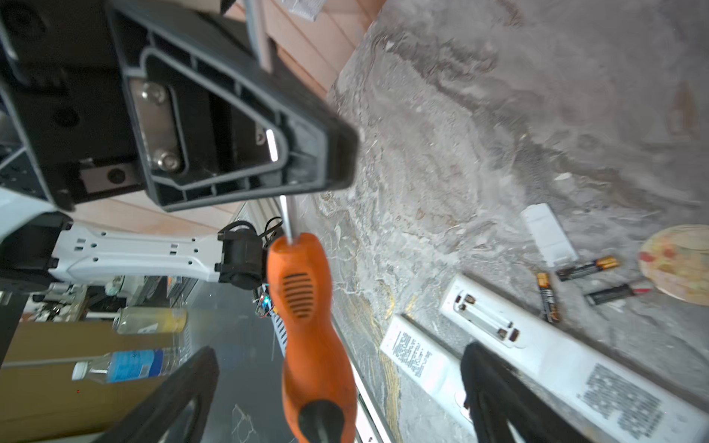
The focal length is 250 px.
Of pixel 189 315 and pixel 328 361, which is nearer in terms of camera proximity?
pixel 328 361

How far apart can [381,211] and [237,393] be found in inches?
18.17

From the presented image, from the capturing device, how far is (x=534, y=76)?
0.318m

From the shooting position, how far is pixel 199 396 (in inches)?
3.13

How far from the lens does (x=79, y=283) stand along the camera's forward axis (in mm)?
302

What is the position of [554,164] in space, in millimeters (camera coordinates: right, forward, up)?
(213, 284, 58)

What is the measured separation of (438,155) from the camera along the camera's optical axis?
370 mm

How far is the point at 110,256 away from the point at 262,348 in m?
0.302

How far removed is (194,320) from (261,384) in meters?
0.382

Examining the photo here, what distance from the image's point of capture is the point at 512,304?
270 millimetres

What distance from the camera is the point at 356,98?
0.514 metres

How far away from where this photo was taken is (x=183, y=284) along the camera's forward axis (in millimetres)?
830

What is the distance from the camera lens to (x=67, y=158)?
0.077m

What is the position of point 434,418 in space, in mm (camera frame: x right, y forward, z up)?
(88, 294, -208)

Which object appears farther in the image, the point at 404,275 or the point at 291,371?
the point at 404,275

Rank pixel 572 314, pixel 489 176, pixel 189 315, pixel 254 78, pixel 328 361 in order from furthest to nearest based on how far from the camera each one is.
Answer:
pixel 189 315 → pixel 489 176 → pixel 572 314 → pixel 328 361 → pixel 254 78

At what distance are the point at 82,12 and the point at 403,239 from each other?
1.145ft

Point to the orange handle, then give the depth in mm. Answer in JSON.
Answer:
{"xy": [308, 326], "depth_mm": 88}
